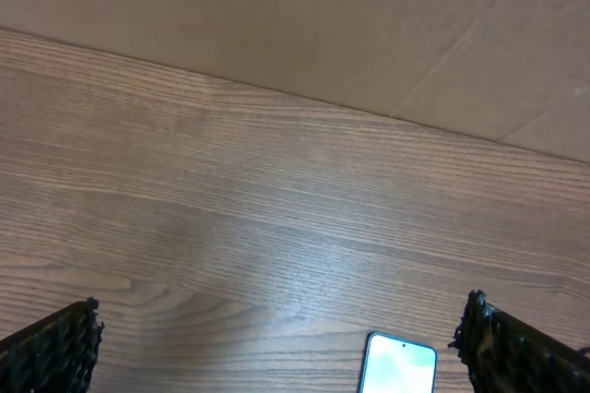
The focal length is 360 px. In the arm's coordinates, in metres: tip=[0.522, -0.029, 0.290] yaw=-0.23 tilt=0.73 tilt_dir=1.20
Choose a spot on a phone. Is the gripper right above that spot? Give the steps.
Phone: pixel (400, 364)
Spot straight below the gripper: (232, 299)
Offset right in the picture ≈ 0.177 m
Offset up in the picture ≈ -0.065 m
Picture right, in the arm's axes = (cos(yaw), sin(yaw)) = (cos(-0.23), sin(-0.23)) = (0.974, -0.228)
Picture up, in the arm's axes = (-sin(yaw), cos(yaw)) = (0.228, 0.974)
Move = offset right × picture right + offset up × picture up = 0.177 × (0.974, -0.228) + (-0.065) × (0.228, 0.974) = (0.158, -0.104) m
Target = tip + move = (0.522, -0.029) + (0.158, -0.104) = (0.680, -0.133) m
Length of the move = √(0.158² + (-0.104)²) = 0.189 m
Lined up (within 0.02 m)? 0.189 ≥ 0.02, so no
